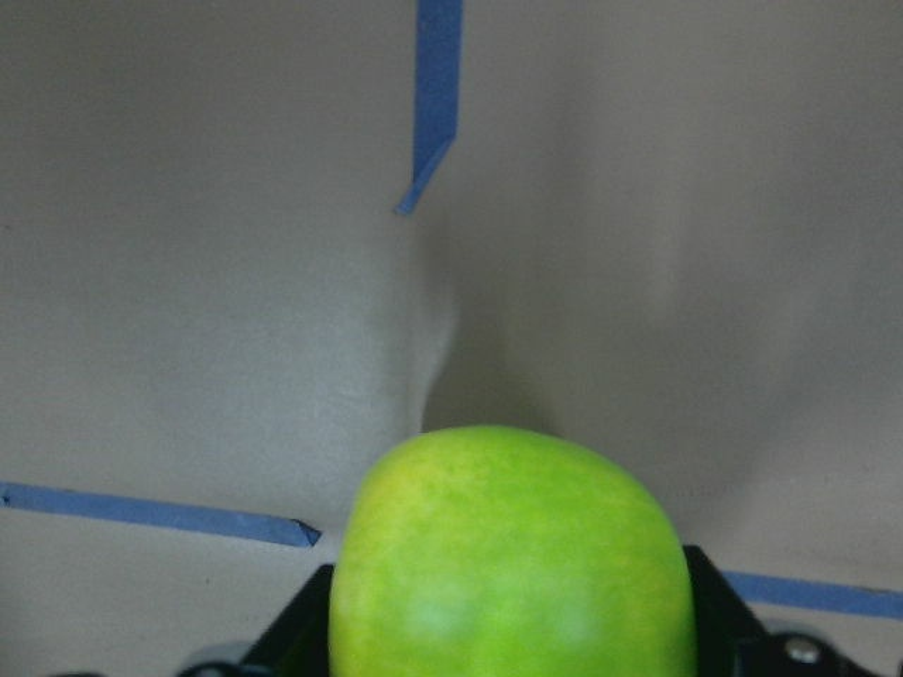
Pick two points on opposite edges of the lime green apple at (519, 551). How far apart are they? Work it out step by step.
Real size ≈ 7.9 cm
Edges: (340, 551), (682, 551)
Size in the image = 682 − 340 = 342 px
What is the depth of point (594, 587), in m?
0.136
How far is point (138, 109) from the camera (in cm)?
15.7
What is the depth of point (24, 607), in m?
0.230
